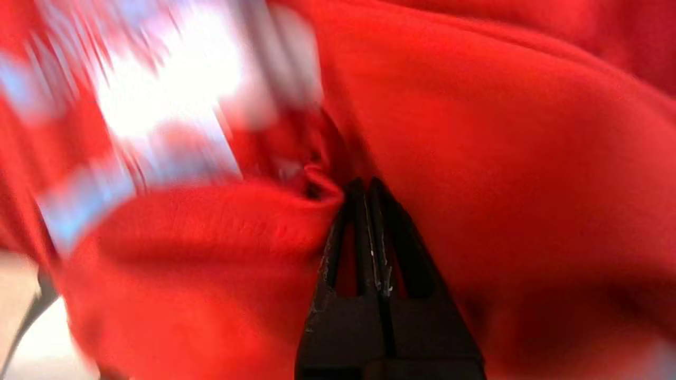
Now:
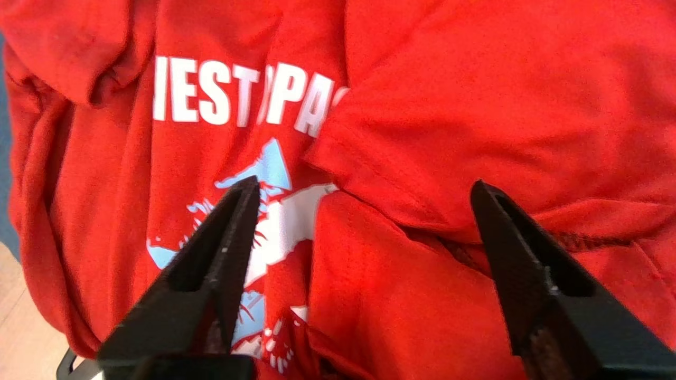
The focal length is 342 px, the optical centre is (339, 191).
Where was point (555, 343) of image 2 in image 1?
on the gripper
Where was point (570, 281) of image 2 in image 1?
on the gripper
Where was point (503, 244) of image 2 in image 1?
on the gripper
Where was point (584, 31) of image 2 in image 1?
out of view
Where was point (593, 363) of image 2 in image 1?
on the gripper
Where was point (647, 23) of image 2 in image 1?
out of view
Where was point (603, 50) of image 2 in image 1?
out of view
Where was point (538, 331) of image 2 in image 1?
on the gripper
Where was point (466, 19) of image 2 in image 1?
out of view
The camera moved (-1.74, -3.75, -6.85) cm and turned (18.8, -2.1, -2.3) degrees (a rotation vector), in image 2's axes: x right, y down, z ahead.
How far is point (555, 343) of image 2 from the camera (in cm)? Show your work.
Match in image 1: it moves with the camera, so can't triangulate
Depth ~ 7.0 cm
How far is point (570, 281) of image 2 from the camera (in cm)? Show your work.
Match in image 1: it moves with the camera, so can't triangulate
Depth ~ 7.7 cm
